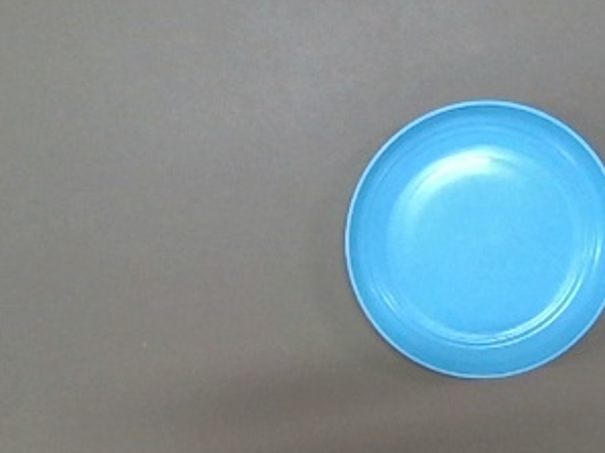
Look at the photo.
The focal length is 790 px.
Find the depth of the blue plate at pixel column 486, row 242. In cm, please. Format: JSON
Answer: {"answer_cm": 56.7}
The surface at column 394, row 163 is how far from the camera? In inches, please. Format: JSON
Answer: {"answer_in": 22.1}
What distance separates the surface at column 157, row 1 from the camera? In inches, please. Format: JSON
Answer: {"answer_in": 22.9}
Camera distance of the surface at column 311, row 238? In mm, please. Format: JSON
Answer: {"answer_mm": 583}
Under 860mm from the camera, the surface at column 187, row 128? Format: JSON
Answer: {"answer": true}
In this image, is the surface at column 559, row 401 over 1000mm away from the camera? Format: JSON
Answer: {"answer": false}
